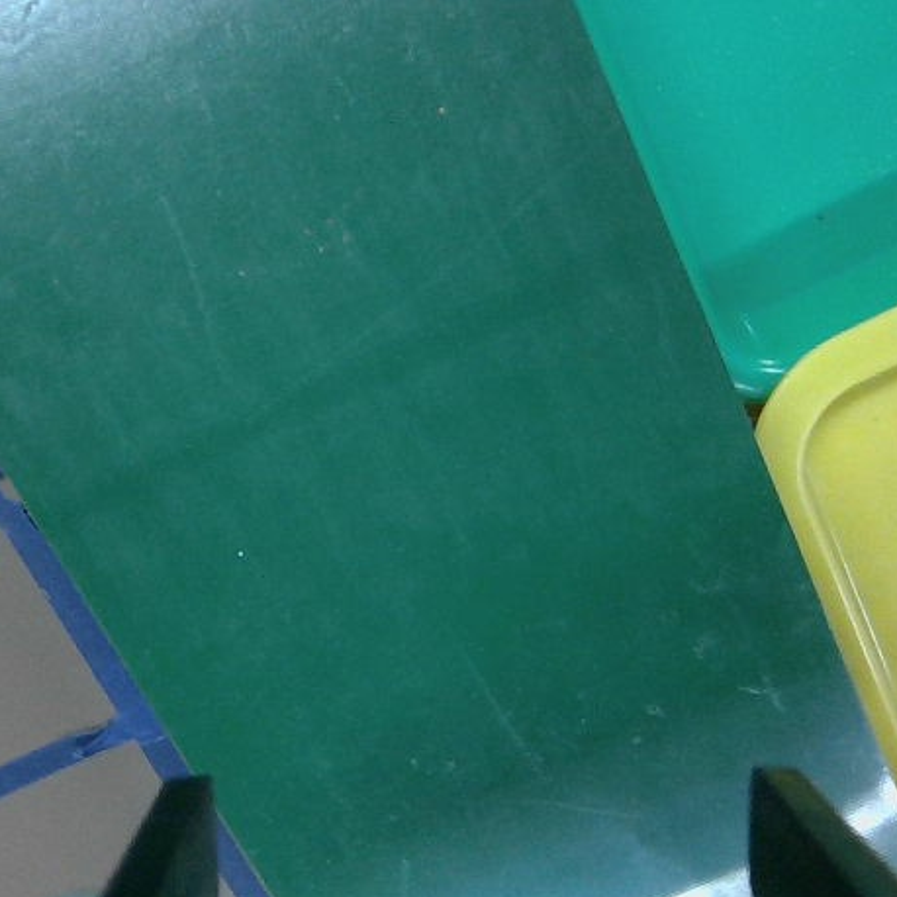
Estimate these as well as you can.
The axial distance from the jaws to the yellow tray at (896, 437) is 11.7 centimeters.
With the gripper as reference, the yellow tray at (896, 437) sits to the right.
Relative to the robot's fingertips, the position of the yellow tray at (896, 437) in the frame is higher.
